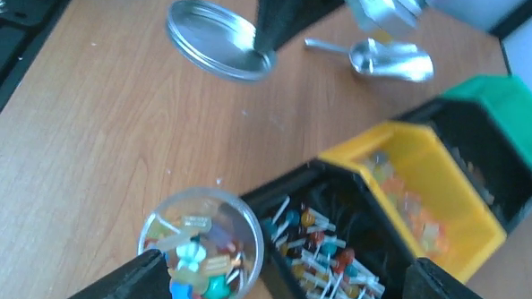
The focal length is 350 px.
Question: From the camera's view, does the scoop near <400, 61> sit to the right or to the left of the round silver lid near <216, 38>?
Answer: right

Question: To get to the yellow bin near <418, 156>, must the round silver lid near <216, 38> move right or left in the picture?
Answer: right

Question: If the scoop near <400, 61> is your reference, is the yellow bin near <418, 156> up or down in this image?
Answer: down

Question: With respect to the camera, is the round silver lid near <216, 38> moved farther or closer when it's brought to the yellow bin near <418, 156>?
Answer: farther

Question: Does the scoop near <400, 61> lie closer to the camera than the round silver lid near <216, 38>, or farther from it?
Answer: farther

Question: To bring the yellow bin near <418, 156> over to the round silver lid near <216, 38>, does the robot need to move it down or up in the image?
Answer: up

